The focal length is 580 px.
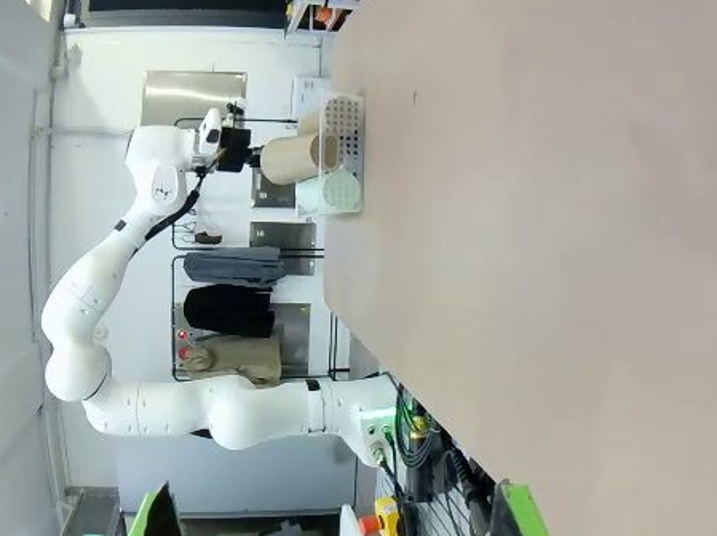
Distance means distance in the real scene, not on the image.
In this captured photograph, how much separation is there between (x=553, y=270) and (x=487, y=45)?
223mm

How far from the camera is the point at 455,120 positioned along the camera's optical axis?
563 millimetres

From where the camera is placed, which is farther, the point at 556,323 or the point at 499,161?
the point at 499,161

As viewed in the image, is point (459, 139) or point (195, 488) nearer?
point (459, 139)

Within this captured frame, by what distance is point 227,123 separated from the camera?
3.488 feet

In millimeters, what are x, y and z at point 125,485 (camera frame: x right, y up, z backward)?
(-1743, -1613, -3884)

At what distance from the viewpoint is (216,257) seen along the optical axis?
397.4 cm

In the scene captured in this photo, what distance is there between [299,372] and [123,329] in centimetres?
137.8

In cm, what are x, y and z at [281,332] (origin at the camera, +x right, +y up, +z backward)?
(-57.3, -48.2, -430.4)

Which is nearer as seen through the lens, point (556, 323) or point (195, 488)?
point (556, 323)

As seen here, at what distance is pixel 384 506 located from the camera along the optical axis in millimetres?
1049

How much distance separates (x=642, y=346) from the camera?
29.6cm

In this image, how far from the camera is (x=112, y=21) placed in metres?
3.812

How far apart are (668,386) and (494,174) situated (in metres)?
0.257

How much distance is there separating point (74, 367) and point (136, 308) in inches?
131.63

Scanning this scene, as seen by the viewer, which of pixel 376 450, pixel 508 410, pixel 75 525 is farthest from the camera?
pixel 75 525

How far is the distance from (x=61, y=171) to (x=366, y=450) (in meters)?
3.550

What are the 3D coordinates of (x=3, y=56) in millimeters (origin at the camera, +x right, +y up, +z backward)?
(-2015, 1279, -2772)

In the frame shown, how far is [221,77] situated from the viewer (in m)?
3.990

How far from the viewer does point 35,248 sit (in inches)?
138.19

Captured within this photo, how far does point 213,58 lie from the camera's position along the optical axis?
3978mm

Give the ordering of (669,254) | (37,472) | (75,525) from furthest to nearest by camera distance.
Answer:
(75,525) > (37,472) > (669,254)

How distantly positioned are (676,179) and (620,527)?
0.200 meters
